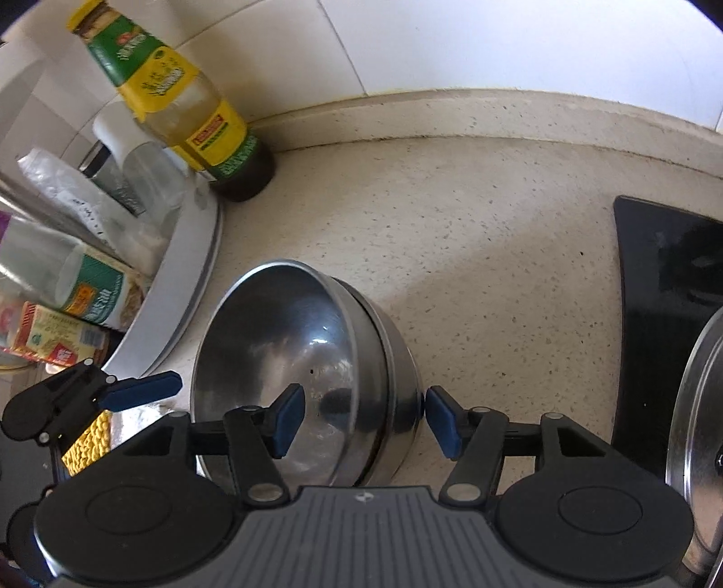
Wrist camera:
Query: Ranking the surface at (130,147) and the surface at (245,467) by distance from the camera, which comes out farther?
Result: The surface at (130,147)
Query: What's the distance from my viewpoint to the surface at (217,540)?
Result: 3.9 cm
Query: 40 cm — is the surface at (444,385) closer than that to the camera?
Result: Yes
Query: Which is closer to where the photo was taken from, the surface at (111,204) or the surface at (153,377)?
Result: The surface at (153,377)
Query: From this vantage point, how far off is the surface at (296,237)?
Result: 27.8 cm
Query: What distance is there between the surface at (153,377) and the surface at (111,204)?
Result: 15.7 cm
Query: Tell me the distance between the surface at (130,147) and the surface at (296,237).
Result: 21.9 cm
